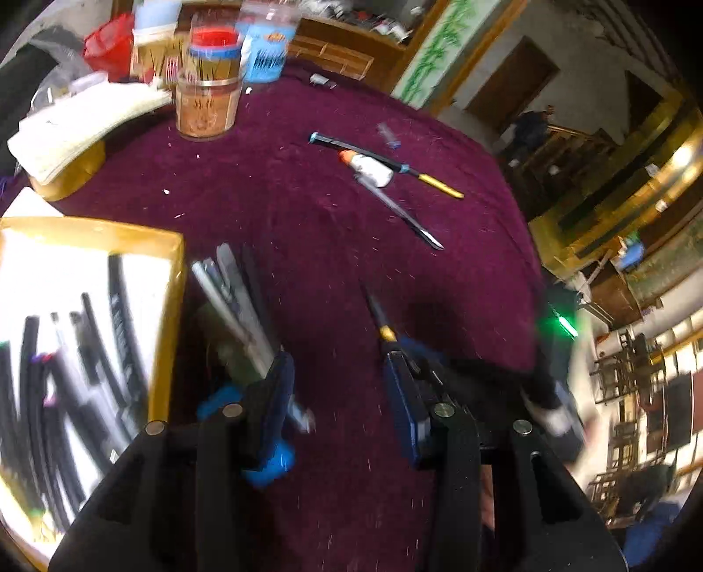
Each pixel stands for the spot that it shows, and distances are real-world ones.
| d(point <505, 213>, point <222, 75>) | 553 mm |
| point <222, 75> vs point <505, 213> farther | Point <505, 213> |
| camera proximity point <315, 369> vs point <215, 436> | Point <215, 436> |
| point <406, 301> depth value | 270 mm |
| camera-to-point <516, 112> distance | 3133 mm |
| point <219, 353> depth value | 171 mm |
